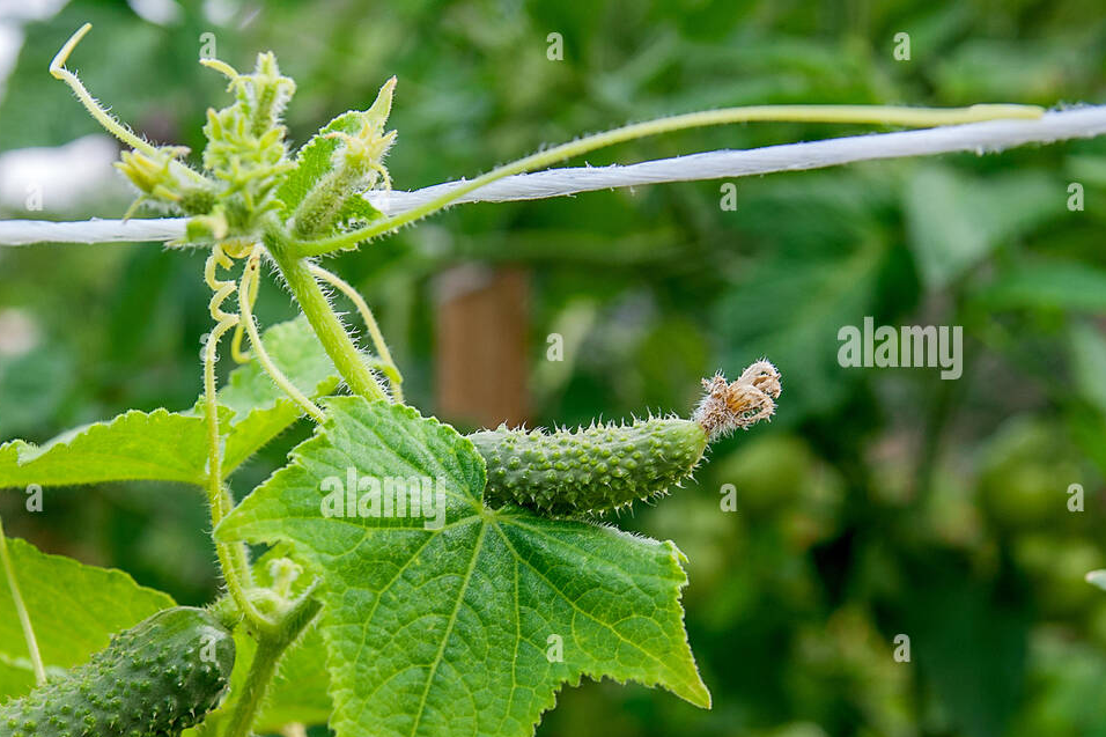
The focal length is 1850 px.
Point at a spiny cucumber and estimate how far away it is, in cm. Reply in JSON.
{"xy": [65, 719], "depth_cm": 29.7}
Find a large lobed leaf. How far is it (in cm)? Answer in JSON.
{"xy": [452, 624], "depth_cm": 30.3}
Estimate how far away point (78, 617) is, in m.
0.36
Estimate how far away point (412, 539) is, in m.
0.31
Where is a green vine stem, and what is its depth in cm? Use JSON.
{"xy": [690, 123], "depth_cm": 29.3}
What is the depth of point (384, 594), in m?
0.30
